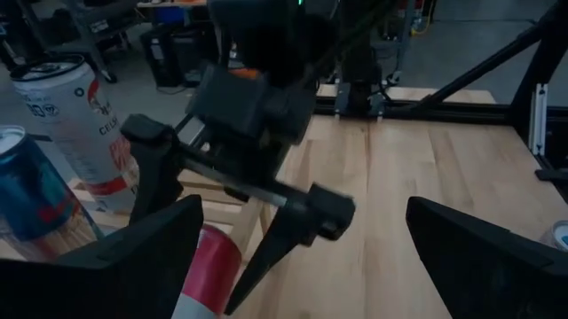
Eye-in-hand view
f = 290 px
Q: Along the approach vector, what's the offset from the TCP to the red-and-white can @ (x=217, y=257) (cm)? Tell me briefly.
A: 6.5 cm from the fingertips.
Q: how much to nudge the hand left or right for the red-and-white can @ (x=217, y=257)
(Unit: cm) Tell me briefly.
A: From here, 5.7 cm to the left.
Q: From the wrist camera's point of view, how high or low is the red-and-white can @ (x=217, y=257) relative to the gripper's aim (cm)? Answer in a sentence.
A: Jog 7.3 cm down.
